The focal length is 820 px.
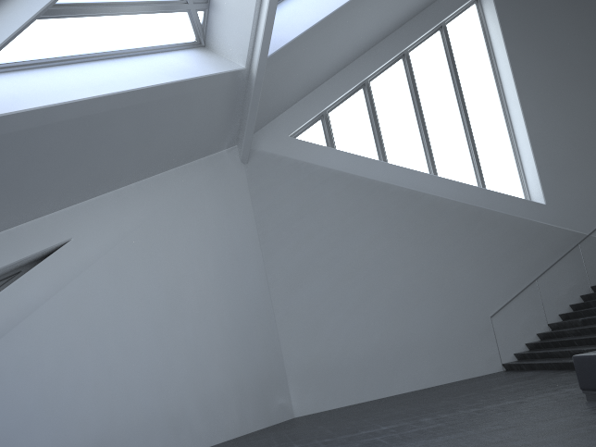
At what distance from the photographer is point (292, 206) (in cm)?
1821

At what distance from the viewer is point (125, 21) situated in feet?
44.7

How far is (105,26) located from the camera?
13.2 metres

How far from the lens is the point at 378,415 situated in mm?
13960

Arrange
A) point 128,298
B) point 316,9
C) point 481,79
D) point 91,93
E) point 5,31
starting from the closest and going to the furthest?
point 5,31 → point 91,93 → point 128,298 → point 316,9 → point 481,79

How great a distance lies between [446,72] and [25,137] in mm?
13092

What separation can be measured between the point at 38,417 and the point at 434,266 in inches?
425

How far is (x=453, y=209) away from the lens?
1969 cm

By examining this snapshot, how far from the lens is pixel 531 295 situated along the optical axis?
1993cm

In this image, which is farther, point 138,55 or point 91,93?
point 138,55

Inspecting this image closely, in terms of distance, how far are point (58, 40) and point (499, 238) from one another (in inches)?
466

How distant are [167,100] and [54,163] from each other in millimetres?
2853

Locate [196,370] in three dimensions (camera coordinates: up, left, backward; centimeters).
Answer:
(-260, 179, -1437)

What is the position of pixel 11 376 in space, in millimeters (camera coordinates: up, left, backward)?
(-2002, 3753, -10533)

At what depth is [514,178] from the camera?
21.3 m

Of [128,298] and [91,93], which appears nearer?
[91,93]

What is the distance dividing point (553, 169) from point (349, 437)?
12.0 meters

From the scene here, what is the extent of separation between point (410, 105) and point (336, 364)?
6.91 meters

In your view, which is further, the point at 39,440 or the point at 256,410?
the point at 256,410

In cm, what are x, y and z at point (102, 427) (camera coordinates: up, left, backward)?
(-298, 287, -1183)

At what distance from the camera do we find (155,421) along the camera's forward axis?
13.0m

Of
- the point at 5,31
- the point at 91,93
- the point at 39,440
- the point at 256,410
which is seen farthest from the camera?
the point at 256,410

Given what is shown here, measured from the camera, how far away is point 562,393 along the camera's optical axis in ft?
38.3
